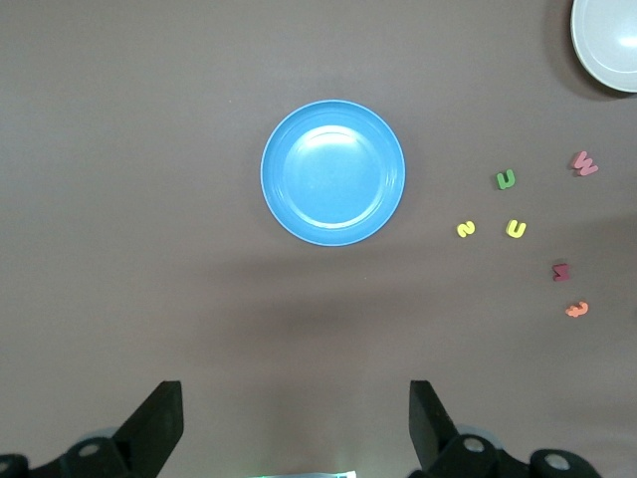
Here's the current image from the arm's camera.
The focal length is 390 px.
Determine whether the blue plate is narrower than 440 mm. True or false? true
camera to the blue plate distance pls roughly 541 mm
